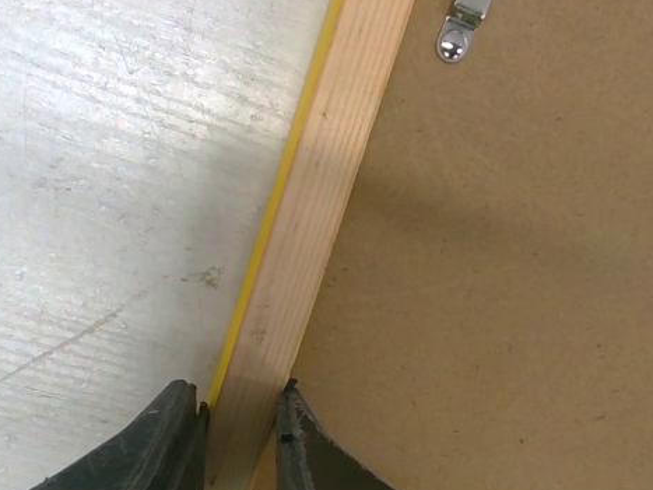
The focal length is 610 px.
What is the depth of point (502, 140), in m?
0.15
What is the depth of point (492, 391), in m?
0.17
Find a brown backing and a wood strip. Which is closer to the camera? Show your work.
Brown backing: pixel (580, 340), depth ≈ 16.4 cm
Wood strip: pixel (374, 16), depth ≈ 13.6 cm
Compare the depths: 13.6 < 16.4
Closer to the camera: wood strip
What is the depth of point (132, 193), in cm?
14.9
